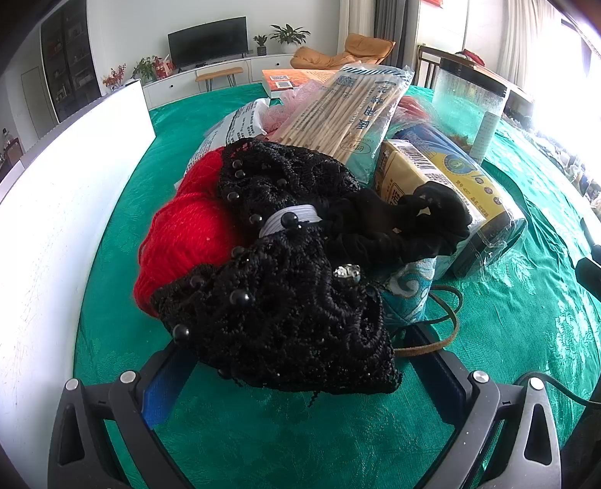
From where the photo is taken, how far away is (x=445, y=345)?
0.08 m

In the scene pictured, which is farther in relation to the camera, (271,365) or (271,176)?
(271,176)

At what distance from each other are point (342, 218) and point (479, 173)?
10.5 centimetres

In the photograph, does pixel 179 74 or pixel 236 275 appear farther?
pixel 179 74

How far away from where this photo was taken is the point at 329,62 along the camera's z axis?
152.0 centimetres

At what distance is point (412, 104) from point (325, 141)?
0.10 meters

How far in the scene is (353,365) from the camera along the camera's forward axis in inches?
2.41

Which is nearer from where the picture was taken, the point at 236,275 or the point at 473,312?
the point at 236,275

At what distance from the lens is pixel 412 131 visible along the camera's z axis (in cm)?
14.4

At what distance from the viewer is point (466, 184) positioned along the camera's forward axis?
0.357 feet

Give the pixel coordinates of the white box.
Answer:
[50,208]

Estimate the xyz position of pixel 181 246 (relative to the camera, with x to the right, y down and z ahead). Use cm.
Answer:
(-4.2, 0.0, 7.8)

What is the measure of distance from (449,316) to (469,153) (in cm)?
20.0

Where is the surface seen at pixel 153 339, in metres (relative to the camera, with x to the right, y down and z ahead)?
(-0.082, 0.051, 0.106)

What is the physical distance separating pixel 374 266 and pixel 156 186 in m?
0.21

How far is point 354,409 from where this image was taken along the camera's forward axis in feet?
0.28

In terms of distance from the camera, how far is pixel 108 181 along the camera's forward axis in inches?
6.69

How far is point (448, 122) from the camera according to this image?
0.640ft
